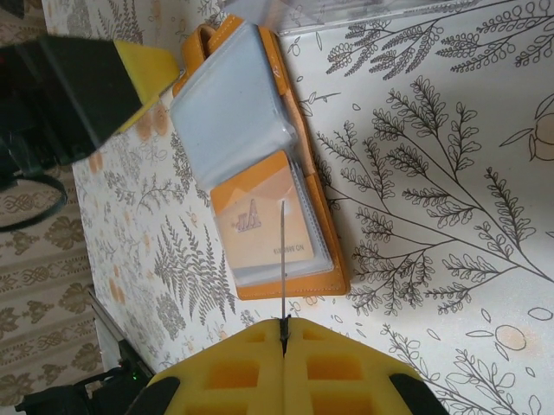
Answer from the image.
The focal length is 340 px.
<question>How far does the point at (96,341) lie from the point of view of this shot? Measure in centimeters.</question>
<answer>The camera is 72.8cm from the point at (96,341).</answer>
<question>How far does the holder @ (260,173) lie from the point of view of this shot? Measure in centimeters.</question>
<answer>The camera is 17.9cm from the holder @ (260,173).</answer>
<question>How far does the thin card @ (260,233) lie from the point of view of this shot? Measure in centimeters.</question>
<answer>The camera is 19.0cm from the thin card @ (260,233).</answer>
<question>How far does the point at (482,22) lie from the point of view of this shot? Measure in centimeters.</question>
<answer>The camera is 10.3cm from the point at (482,22).</answer>
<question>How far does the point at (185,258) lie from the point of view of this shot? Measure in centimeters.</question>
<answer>The camera is 30.3cm from the point at (185,258).</answer>
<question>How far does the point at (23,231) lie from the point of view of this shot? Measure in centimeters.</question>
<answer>The camera is 61.4cm from the point at (23,231).</answer>
